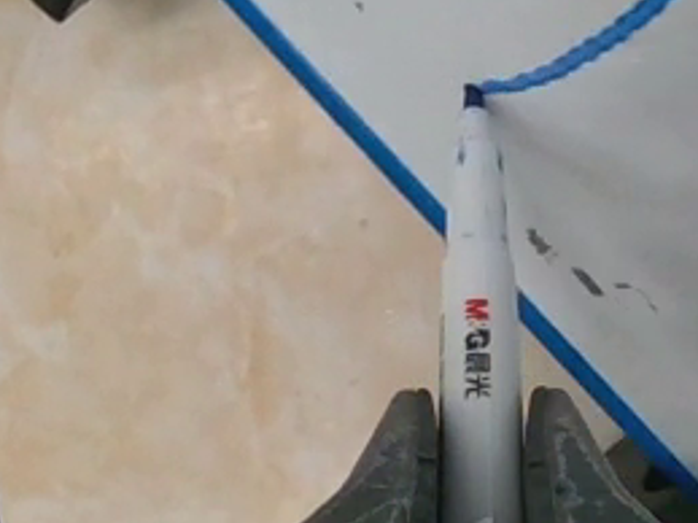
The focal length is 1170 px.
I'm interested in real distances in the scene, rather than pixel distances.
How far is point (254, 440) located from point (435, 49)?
0.339ft

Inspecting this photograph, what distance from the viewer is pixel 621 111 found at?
0.161 meters

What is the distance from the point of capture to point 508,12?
164 mm

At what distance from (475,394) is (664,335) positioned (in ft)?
0.197

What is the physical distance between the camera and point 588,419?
0.709 feet

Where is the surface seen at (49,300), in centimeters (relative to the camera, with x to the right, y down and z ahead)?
(-6.1, 0.8, 25.5)

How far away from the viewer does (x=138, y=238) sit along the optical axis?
0.816ft

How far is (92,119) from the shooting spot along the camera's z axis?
0.813 feet

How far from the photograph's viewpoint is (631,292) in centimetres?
18.3

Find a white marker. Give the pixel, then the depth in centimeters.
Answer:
(478, 300), 14.8 centimeters

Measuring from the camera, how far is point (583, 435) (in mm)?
119

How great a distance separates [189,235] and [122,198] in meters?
0.016

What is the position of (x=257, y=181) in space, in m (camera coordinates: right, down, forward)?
(-0.018, -0.016, 0.242)

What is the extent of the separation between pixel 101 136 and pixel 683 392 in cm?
12.9

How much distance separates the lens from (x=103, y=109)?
247 millimetres
